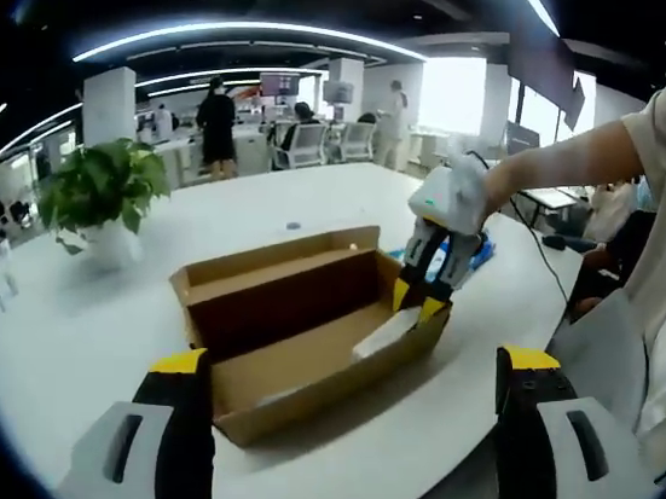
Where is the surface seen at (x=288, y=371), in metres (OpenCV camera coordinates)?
(-0.059, 0.155, 0.296)

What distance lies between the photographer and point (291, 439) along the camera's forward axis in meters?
0.217

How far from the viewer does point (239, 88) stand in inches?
204.42

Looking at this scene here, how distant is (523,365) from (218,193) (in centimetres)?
98.9

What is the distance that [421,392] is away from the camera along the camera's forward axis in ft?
0.875

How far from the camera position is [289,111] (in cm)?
321.1

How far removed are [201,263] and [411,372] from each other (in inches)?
14.82

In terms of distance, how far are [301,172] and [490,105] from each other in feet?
15.541

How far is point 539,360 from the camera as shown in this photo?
0.242 ft

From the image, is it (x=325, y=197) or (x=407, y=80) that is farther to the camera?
(x=407, y=80)

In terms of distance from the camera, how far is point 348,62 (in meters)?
4.989

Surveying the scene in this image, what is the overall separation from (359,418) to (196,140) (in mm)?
3068

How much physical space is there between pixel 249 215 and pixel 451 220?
1.985 feet

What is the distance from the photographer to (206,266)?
16.25 inches

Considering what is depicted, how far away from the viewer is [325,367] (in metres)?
0.302

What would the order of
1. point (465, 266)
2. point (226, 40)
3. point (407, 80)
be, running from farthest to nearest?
1. point (407, 80)
2. point (226, 40)
3. point (465, 266)

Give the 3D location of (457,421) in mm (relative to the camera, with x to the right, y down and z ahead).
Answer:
(140, 204, 223)

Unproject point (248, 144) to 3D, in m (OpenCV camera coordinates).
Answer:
(-1.061, -1.271, 2.834)

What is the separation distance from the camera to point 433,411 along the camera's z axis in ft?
0.789

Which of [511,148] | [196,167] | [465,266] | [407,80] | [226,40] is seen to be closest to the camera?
[465,266]

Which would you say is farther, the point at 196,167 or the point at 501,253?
the point at 196,167

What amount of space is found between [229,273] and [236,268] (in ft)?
0.053

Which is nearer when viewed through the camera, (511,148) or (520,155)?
(520,155)
